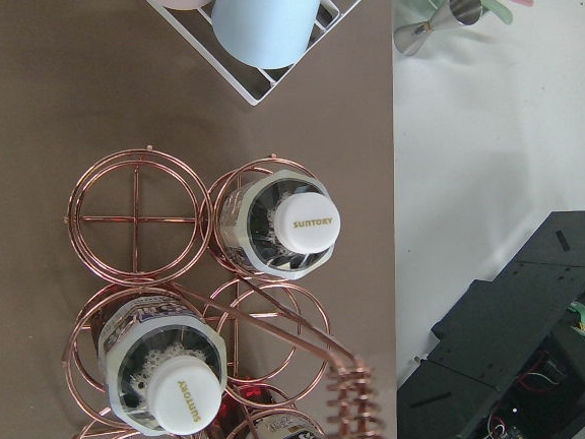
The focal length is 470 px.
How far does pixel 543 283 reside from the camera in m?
0.56

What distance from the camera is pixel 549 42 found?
2.332 feet

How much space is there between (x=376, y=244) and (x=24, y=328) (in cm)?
32.1

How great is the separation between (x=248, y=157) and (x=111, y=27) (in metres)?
0.16

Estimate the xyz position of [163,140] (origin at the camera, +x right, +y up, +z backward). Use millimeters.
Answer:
(-112, 68, -413)

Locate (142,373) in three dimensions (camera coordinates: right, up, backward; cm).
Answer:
(-7.0, -7.2, -22.3)

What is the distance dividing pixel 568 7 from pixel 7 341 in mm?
859

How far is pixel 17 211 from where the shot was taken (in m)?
0.37

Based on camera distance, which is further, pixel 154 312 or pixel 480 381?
pixel 480 381

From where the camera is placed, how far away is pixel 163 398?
201mm

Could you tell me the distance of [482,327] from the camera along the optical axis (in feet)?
1.84

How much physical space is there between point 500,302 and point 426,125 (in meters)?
0.25

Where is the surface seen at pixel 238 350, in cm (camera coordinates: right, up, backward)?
(-5.0, -11.9, -43.4)

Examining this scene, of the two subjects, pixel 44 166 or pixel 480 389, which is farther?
pixel 480 389

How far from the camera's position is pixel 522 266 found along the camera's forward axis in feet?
1.99

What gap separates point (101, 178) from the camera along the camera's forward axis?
39.5cm

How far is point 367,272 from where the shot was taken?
481 millimetres

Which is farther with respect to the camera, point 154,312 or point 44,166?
point 44,166

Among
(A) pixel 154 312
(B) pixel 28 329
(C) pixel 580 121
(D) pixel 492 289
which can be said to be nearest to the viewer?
(A) pixel 154 312

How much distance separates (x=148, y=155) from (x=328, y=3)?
0.23 m

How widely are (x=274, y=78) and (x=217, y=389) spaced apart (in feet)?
1.02

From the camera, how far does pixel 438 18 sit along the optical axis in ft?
1.78

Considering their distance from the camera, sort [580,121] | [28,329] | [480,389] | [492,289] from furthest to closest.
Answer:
[580,121]
[492,289]
[480,389]
[28,329]
